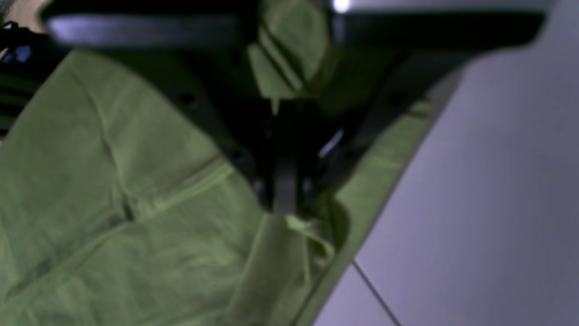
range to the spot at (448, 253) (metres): 0.108
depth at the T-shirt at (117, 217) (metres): 0.164
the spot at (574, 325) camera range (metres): 0.092
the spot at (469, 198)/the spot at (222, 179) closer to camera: spot at (469, 198)
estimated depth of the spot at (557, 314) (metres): 0.095
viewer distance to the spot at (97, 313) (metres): 0.162
